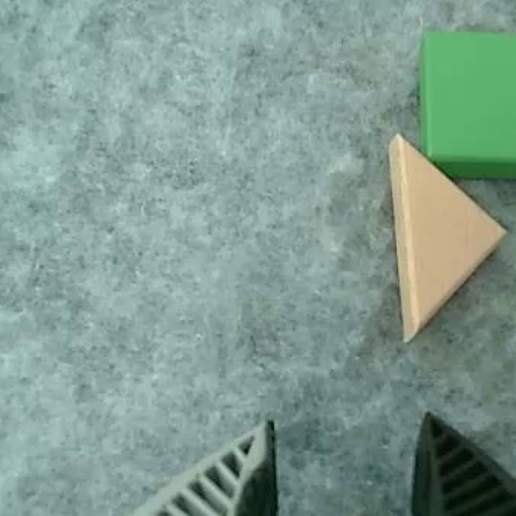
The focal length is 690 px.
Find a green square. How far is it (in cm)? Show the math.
Pixel: (495, 88)
Edge pixels: (496, 178), (500, 34)
Size in the image = sqrt((500 - 496)**2 + (178 - 34)**2) = 144 px
Physical size ~ 3.5 cm
Depth = focal length * physical size / size in the image = 690 * 3.5 / 144 = 16.8 cm
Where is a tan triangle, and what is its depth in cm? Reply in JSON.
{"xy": [447, 235], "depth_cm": 15.3}
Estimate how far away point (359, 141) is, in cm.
16.7
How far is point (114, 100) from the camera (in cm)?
16.3
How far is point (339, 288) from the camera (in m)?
0.157
